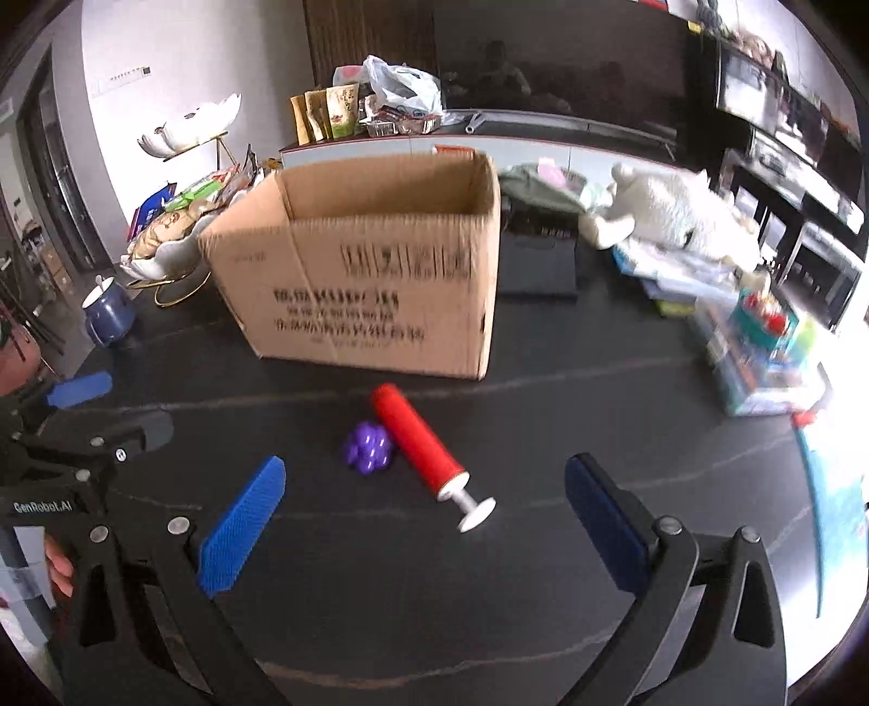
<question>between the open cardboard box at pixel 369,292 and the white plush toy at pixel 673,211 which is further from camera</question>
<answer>the white plush toy</answer>
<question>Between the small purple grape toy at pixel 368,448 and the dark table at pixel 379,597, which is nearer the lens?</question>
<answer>the dark table</answer>
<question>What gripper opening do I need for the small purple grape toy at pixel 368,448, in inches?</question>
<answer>1.4 in</answer>
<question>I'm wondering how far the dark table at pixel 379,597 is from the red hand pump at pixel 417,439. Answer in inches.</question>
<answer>4.6 in</answer>
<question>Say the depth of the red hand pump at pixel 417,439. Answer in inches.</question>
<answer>9.1 in</answer>
